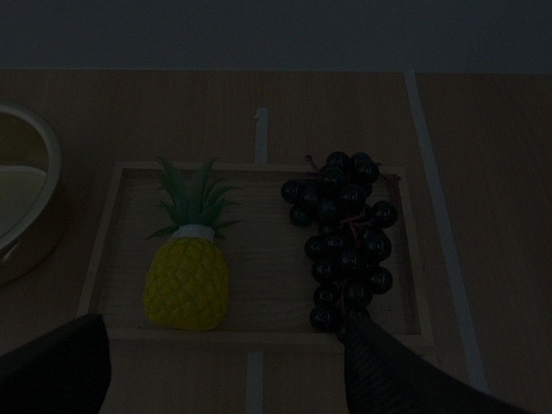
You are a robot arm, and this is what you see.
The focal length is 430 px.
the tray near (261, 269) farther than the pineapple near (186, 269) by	6.2 cm
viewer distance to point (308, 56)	46.4 cm
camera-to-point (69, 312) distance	33.5 cm
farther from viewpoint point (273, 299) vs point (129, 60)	point (129, 60)
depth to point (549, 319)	33.3 cm
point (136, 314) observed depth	32.5 cm
